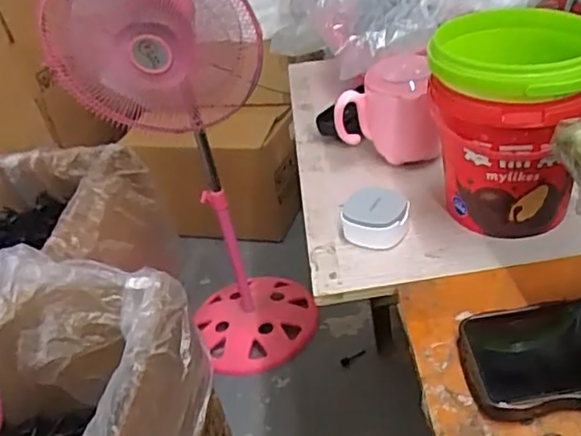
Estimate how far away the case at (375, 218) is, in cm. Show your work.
Endpoints: (339, 217), (409, 217)
Actual size: about 6.0 cm
Size in pixels = 409 - 339 = 70 px
Focal length: about 610 px
Depth = focal length * actual size / size in pixels = 610 * 6.0 / 70 = 52.3 cm
